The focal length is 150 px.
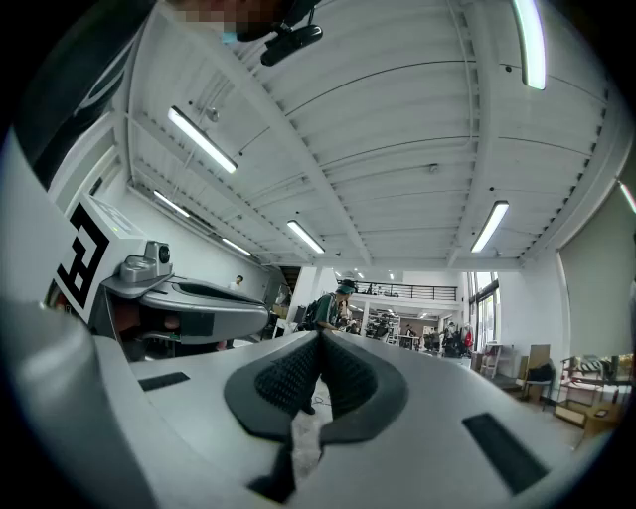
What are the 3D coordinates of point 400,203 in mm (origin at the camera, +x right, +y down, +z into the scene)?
(1304, -825, 2213)

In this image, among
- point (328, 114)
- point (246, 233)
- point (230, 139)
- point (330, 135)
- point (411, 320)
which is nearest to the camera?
point (328, 114)

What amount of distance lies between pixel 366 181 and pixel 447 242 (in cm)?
227.8

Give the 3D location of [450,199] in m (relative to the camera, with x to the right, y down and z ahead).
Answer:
(1.974, -0.832, 1.793)

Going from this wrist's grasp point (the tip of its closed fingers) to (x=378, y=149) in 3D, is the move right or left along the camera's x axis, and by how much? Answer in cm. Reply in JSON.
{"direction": "right", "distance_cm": 70.7}

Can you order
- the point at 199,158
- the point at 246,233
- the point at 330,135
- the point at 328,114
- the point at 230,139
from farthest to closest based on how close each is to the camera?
the point at 246,233, the point at 199,158, the point at 230,139, the point at 330,135, the point at 328,114

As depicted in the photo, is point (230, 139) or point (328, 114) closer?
point (328, 114)

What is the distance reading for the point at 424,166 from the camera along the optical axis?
5.033 ft

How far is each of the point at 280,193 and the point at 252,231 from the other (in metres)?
2.29

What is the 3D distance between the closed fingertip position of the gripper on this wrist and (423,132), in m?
2.08

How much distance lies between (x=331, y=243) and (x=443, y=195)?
277.5cm

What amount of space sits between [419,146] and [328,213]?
6.328 feet

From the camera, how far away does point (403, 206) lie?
7.382 feet

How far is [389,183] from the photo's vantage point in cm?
195.8

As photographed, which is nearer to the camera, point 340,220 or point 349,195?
point 349,195

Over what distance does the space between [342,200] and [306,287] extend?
3.44m

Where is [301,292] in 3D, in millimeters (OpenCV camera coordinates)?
(-656, 1326, 5007)

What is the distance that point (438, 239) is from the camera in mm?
2671

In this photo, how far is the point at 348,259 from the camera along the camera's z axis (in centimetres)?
457.0

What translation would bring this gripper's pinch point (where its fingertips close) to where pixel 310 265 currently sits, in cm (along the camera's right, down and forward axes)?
(-34.2, 35.4, 495.0)

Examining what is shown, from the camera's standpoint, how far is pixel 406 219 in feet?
8.17

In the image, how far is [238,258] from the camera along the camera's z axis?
5.42 m

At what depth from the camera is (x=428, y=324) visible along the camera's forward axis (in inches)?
228.63

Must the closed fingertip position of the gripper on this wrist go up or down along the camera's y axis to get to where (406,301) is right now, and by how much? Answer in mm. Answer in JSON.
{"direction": "down", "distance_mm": 2076}

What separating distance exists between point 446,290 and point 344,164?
7.06 m

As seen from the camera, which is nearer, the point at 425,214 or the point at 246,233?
the point at 425,214

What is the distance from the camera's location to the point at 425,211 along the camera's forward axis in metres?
2.17
